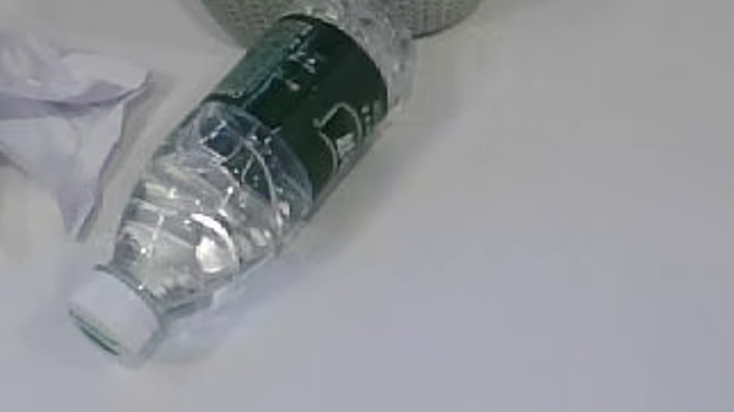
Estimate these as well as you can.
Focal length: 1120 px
| the bottle at column 279, row 133 grip opening (cm) | 6 |
| est. length of the bottle at column 279, row 133 (cm) | 18 |
| the bottle at column 279, row 133 depth estimate (cm) | 41 |
